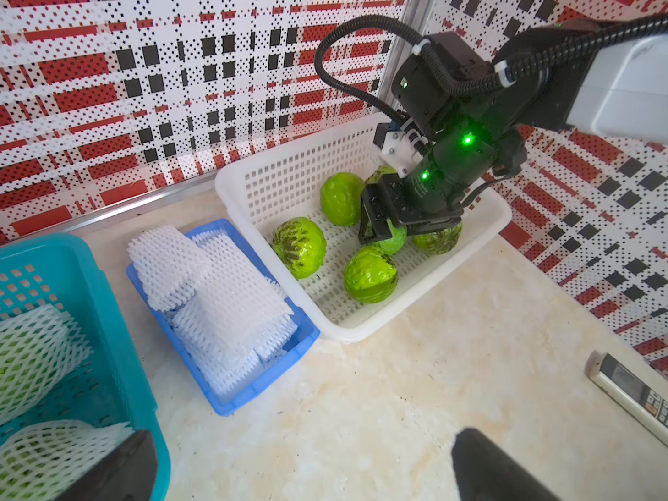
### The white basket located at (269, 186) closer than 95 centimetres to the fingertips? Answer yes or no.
Yes

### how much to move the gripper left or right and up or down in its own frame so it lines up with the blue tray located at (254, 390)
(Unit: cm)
Left 4.7 centimetres, down 14.3 centimetres

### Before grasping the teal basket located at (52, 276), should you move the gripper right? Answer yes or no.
No

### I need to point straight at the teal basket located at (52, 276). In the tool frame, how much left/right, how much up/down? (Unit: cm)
Left 25.4 centimetres, down 5.7 centimetres

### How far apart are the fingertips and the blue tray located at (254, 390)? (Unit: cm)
21.7 centimetres

